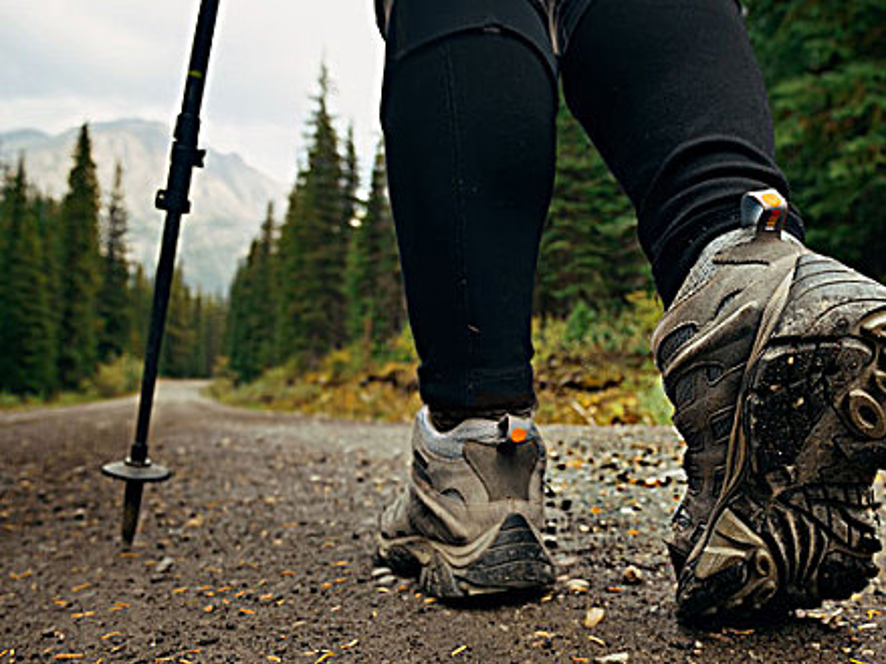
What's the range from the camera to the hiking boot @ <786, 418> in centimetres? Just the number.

46.4

